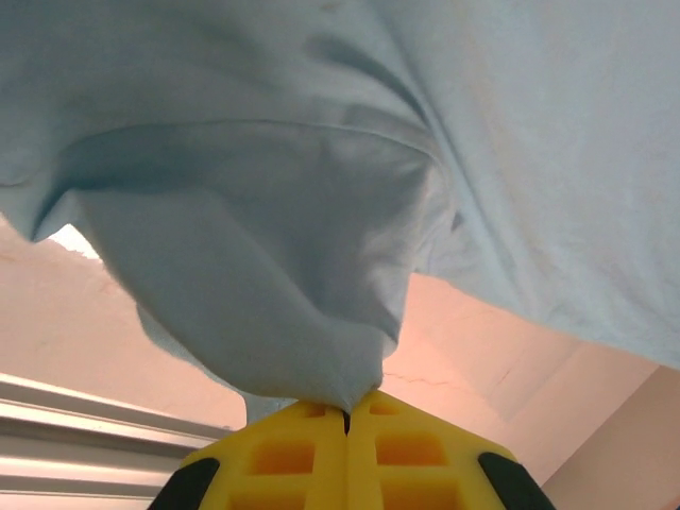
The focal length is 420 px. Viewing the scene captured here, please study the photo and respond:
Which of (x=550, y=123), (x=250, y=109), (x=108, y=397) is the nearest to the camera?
(x=250, y=109)

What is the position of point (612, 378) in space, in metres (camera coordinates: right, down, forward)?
(0.360, 0.165, 0.548)

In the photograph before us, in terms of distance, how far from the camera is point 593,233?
24.0cm

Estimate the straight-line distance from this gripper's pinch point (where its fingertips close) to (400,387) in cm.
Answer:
20.0

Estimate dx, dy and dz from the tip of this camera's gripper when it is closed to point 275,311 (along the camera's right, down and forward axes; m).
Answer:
(-0.017, -0.021, 0.009)

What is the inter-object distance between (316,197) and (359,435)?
0.335 feet

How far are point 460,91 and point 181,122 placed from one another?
0.345ft

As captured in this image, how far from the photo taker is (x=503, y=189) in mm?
202

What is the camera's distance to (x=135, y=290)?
11.8 centimetres

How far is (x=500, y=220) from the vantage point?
0.211 meters

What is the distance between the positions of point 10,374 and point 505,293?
240mm

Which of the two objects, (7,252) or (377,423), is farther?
(7,252)

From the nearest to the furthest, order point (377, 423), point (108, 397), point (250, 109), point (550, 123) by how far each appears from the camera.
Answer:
point (377, 423), point (250, 109), point (108, 397), point (550, 123)

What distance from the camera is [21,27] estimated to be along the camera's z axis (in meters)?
0.099

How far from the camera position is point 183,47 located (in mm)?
118

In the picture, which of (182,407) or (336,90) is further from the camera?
(182,407)

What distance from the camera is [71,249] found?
13.3 cm

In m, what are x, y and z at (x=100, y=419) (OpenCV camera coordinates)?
(-0.100, 0.069, 0.172)

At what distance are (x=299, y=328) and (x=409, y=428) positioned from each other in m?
0.035

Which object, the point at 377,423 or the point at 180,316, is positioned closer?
the point at 377,423

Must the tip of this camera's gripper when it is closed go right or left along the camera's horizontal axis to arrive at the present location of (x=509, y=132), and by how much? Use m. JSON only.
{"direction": "right", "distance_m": 0.075}

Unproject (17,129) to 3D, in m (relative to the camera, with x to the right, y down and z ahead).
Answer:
(-0.084, -0.033, 0.108)

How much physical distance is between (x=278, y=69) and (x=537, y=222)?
0.522ft

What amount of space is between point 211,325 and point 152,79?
0.072 metres

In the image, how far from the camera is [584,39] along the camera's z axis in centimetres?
18.4

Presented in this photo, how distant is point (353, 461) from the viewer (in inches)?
2.43

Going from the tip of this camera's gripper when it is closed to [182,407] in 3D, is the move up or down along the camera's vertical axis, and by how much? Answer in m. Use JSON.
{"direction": "down", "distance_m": 0.036}
